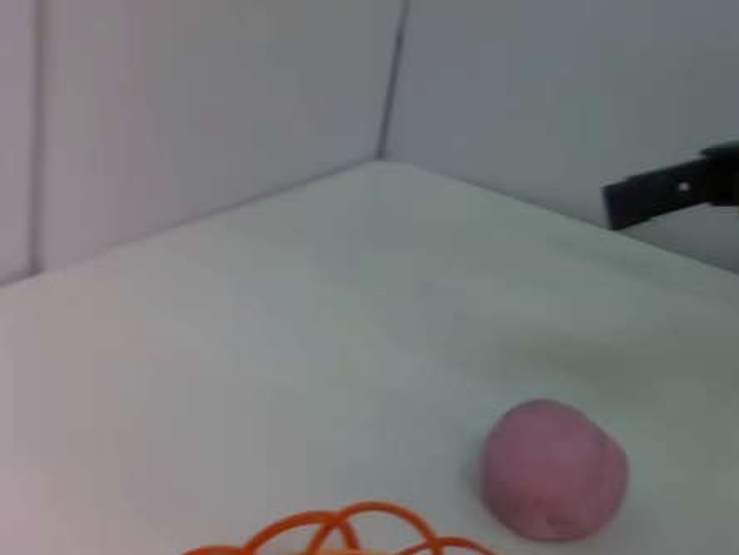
<question>narrower than 10 cm, the peach?
[A] No
[B] Yes</question>
<answer>B</answer>
